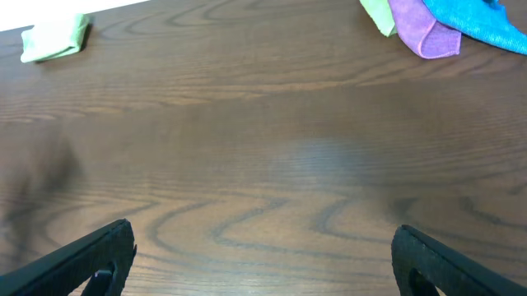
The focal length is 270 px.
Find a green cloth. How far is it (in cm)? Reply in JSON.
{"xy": [52, 40], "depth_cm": 63.0}
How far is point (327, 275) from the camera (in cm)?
30.8
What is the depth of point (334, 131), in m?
0.39
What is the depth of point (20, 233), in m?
0.44
